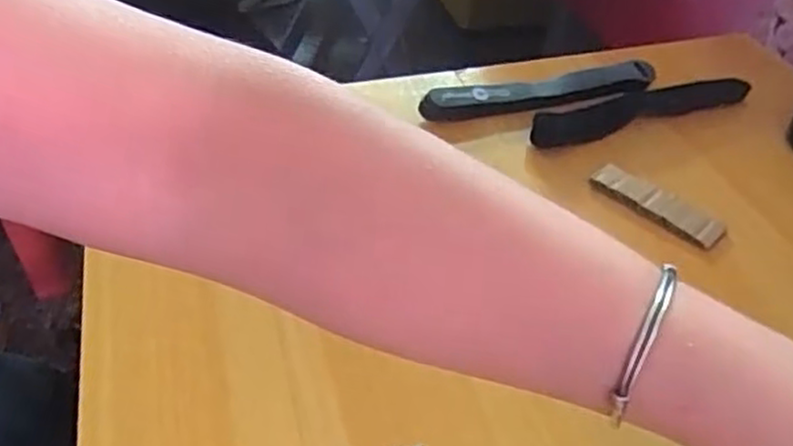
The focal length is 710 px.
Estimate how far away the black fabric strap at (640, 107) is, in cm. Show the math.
Edges: (530, 135), (751, 86)
Physical size ≈ 17.7 cm
Size in the image = √((751 − 530)² + (135 − 86)²) = 226 px
Distance from the camera = focal length × physical size / size in the image = 710 × 17.7 / 226 = 55.6 cm
